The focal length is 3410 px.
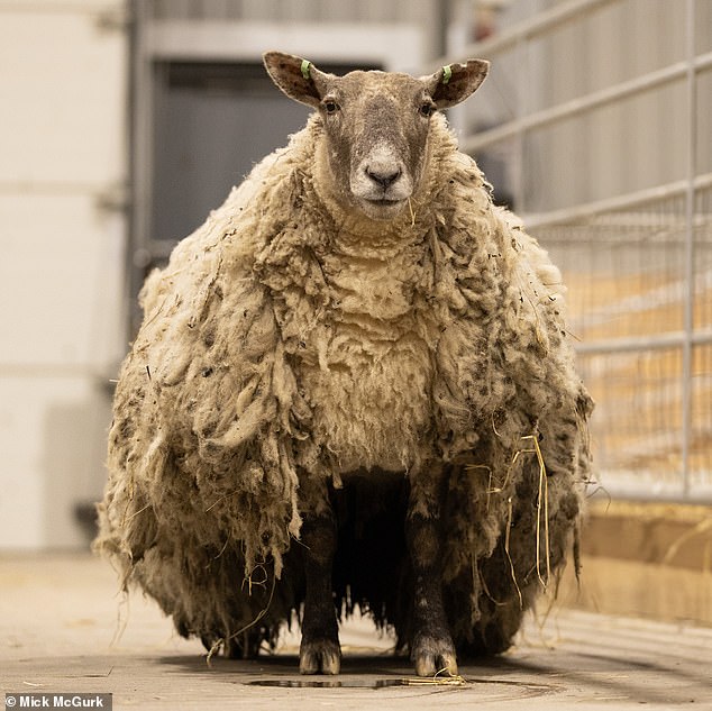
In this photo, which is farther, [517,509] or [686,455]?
[686,455]

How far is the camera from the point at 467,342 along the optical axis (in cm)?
973

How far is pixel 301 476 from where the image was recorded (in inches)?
386

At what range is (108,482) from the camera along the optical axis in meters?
11.0

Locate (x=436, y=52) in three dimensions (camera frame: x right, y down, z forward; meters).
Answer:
(0.67, -2.54, 28.53)

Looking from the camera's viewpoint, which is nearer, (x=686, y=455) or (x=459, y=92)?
(x=459, y=92)

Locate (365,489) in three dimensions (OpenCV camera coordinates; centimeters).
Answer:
(3, 40, 1031)

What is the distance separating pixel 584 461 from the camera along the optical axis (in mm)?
10719

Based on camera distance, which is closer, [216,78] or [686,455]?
[686,455]

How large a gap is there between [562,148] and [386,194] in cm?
1230

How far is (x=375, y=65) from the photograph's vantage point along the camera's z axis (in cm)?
2861

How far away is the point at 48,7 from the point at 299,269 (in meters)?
18.4

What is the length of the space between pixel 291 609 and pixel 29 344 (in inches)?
648

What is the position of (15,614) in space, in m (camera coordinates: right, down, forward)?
(-1.46, 1.11, 14.56)

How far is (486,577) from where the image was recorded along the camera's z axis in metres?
10.7

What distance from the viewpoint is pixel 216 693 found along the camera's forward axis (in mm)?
8781

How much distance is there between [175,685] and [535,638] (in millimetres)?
4098

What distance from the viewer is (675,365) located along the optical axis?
47.4ft

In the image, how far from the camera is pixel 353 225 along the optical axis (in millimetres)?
9773

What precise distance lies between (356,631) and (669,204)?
3.28m

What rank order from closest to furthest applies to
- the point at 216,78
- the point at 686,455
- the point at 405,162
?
the point at 405,162
the point at 686,455
the point at 216,78

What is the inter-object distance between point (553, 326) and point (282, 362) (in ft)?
3.22

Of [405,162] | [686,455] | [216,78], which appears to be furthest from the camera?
[216,78]
